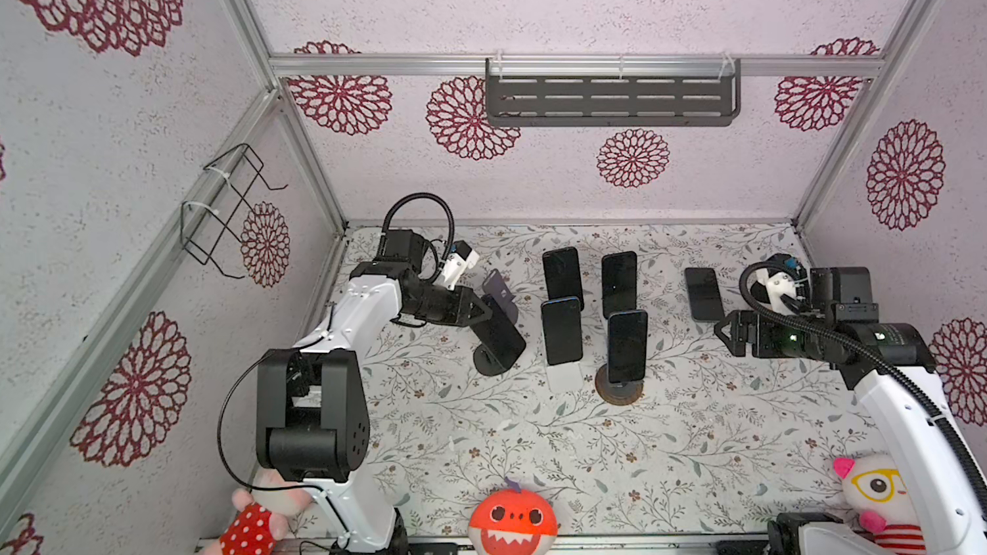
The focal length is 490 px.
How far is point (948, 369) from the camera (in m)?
0.838
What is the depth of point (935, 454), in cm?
44.0
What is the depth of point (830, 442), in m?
0.885
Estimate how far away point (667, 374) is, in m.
0.972
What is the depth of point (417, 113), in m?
1.047
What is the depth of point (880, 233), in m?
1.007
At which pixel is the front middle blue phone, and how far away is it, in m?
(562, 318), 0.880 m
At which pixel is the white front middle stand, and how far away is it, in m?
(566, 378), 0.958 m
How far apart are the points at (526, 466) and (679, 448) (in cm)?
27.5
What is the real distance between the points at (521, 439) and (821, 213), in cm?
92.1
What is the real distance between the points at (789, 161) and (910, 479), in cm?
85.5
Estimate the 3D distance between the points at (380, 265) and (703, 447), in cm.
64.2
